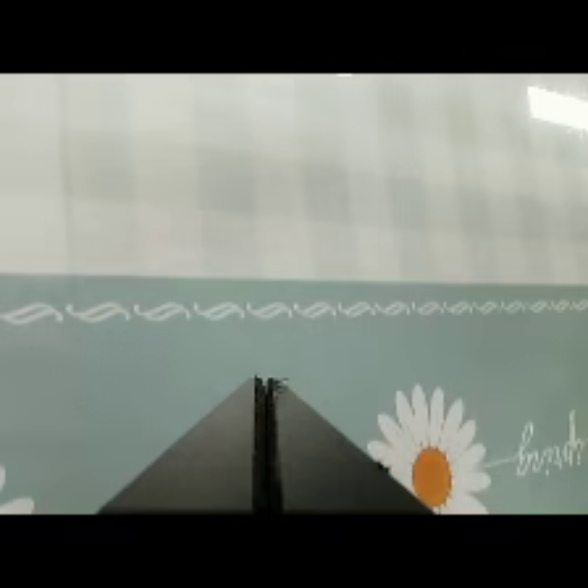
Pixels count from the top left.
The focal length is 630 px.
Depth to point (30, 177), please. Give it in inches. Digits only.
12.3
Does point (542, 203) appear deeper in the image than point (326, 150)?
Yes
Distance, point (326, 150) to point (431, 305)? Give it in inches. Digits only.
5.5
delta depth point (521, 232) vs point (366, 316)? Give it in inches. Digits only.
4.9
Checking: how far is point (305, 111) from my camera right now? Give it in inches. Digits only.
16.9
